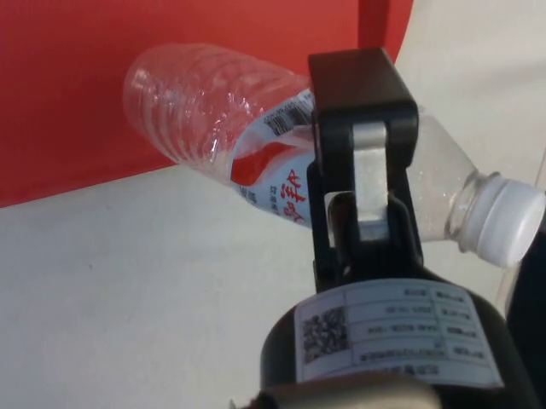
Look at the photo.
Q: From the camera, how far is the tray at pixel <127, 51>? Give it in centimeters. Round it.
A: 39cm
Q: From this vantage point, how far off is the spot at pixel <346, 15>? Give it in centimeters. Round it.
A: 42cm
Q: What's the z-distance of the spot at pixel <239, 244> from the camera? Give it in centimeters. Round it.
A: 54cm
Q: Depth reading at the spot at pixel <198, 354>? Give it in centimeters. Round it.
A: 62cm
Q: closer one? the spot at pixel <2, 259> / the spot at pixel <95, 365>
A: the spot at pixel <2, 259>
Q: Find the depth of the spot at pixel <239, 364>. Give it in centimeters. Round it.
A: 65cm
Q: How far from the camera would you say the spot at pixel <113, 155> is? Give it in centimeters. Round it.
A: 43cm
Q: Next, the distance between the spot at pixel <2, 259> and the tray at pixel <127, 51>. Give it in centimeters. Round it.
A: 22cm
